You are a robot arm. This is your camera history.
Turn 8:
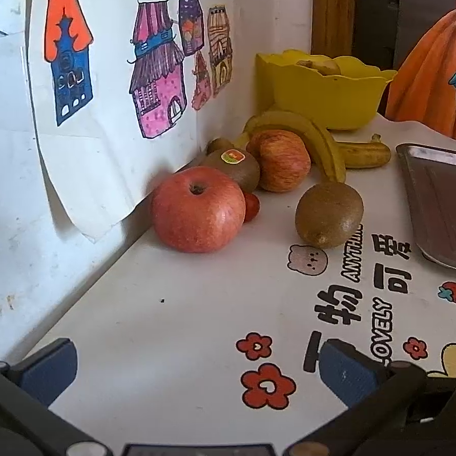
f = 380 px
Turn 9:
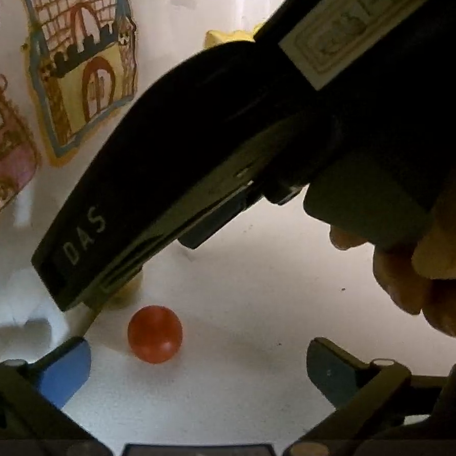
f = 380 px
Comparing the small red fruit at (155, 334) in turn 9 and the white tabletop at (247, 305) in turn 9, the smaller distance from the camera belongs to the small red fruit.
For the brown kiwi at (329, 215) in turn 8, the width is 54 mm.
